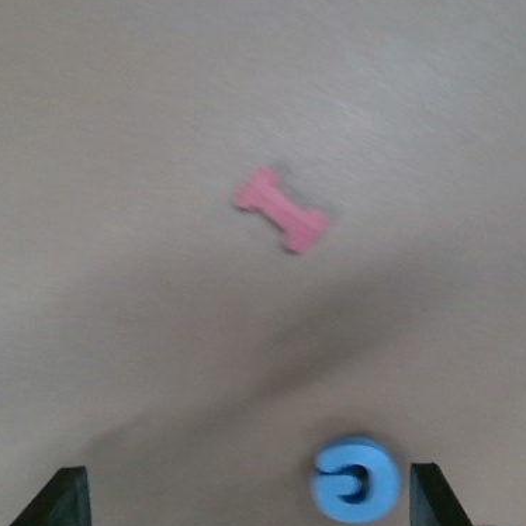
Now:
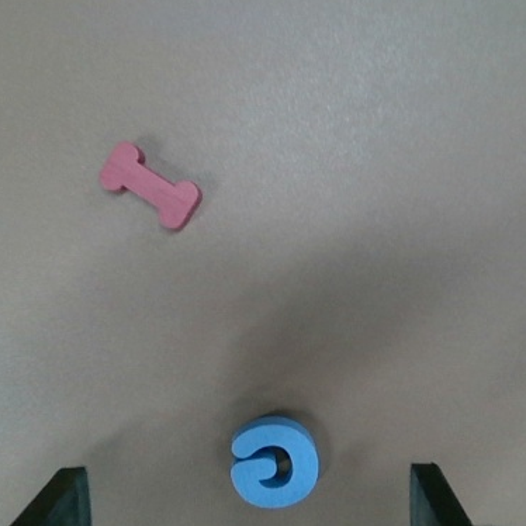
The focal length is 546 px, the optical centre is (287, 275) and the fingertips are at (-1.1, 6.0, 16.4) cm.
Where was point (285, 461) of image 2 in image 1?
[366, 480]
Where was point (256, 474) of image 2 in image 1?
[337, 489]
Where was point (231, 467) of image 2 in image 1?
[312, 480]
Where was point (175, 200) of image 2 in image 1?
[300, 225]
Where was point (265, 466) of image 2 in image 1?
[346, 482]
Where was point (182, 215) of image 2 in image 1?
[307, 240]
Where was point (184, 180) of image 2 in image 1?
[313, 208]
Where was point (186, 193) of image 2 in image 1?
[312, 219]
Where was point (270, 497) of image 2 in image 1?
[349, 512]
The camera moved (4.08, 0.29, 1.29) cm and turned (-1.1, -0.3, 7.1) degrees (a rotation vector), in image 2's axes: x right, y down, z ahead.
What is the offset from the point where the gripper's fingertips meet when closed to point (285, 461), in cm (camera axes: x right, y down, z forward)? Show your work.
In image 1: (366, 480)
Lens distortion: small
Without the rotation = (366, 480) rotated by (1.1, 0.3, -7.1) degrees = (392, 457)
Shift in x = 392 - 285 = 107 px
Pixels from centre = 392 - 287 = 105 px
Depth = (focal length * move right - pixels from centre * move ahead) / shift = (546 * 4.08 - 105 * 1.29) / 107 = (2227.68 - 135.45) / 107 = 2092.23 / 107 = 19.6 cm
Right of the camera = (x - centre x) * depth / focal length = (285 - 287) * 19.6 / 546 = -0.1 cm
Down from the camera = (y - centre y) * depth / focal length = (461 - 275) * 19.6 / 546 = 6.7 cm
From the fingertips = (right, down, depth) - fingertips = (-0.1, 6.7, 19.6) - (-1.1, 6.0, 16.4) = (1.0, 0.7, 3.2) cm
Would the fingertips close on that exact spot? no
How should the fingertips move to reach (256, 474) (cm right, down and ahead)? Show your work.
In image 1: (337, 489)
Lens distortion: small
Without the rotation = (337, 489) rotated by (1.1, 0.3, -7.1) degrees = (365, 469)
Shift in x = 365 - 256 = 109 px
Pixels from centre = 365 - 287 = 78 px
Depth = (focal length * move right - pixels from centre * move ahead) / shift = (546 * 4.08 - 78 * 1.29) / 109 = (2227.68 - 100.62) / 109 = 2127.06 / 109 = 19.5 cm
Right of the camera = (x - centre x) * depth / focal length = (256 - 287) * 19.5 / 546 = -1.1 cm
Down from the camera = (y - centre y) * depth / focal length = (474 - 275) * 19.5 / 546 = 7.1 cm
From the fingertips = (right, down, depth) - fingertips = (-1.1, 7.1, 19.5) - (-1.1, 6.0, 16.4) = (0.0, 1.1, 3.1) cm
Would the fingertips close on that exact spot? no
